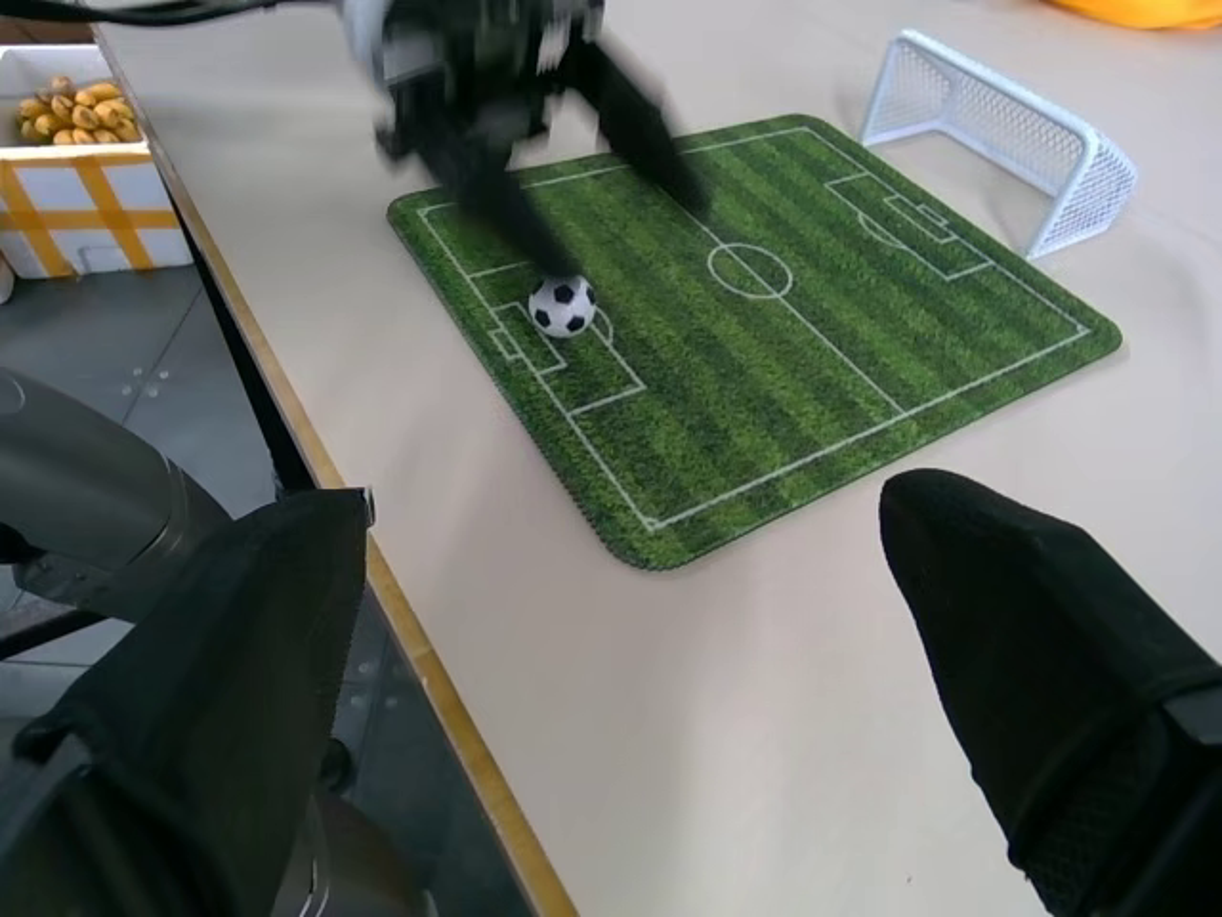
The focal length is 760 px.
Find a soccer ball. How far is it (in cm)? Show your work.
Position in the image: (564, 308)
Edge pixels: (528, 311), (596, 304)
Span in the image = √((596 - 528)² + (311 - 304)²) = 68 px
Physical span ≈ 2.4 cm
Distance from the camera = focal length · physical span / span in the image = 760 · 2.4 / 68 = 26.8 cm
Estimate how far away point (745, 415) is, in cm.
25.5
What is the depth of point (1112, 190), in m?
0.33
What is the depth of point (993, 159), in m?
0.39
